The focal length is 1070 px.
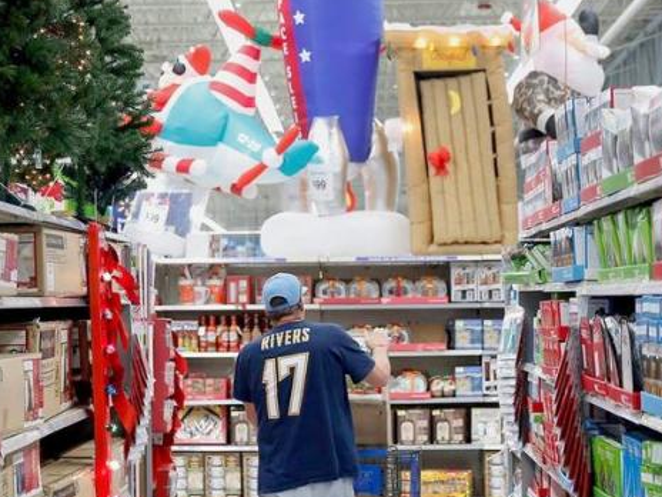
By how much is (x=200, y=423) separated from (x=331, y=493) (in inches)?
173

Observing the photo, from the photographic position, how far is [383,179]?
329 inches

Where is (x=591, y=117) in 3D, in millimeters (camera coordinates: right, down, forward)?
(1009, -507, 4191)

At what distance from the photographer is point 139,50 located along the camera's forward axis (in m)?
6.02

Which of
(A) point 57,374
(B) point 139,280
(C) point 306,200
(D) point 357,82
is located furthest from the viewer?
(C) point 306,200

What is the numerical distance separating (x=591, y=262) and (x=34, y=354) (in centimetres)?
213

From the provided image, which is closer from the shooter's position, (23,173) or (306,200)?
(23,173)

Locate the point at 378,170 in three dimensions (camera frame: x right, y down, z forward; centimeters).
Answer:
(37, -60, 827)

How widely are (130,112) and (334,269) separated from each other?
142 inches

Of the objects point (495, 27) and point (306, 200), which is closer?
point (495, 27)

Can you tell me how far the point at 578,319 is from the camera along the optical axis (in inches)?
164

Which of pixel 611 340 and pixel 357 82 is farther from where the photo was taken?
pixel 357 82

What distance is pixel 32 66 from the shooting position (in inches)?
166

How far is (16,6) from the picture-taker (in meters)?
4.14

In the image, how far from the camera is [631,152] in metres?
3.48

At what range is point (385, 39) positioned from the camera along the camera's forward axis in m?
6.84

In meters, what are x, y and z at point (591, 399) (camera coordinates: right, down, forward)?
(0.96, 0.56, 4.01)

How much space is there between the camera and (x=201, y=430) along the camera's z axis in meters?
9.04

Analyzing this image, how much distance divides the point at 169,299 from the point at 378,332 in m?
4.23

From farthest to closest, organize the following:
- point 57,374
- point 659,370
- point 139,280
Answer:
point 139,280 > point 57,374 > point 659,370

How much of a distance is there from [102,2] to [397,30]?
1.98 meters

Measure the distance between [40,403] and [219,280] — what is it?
17.4 ft

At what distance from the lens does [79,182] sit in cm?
534
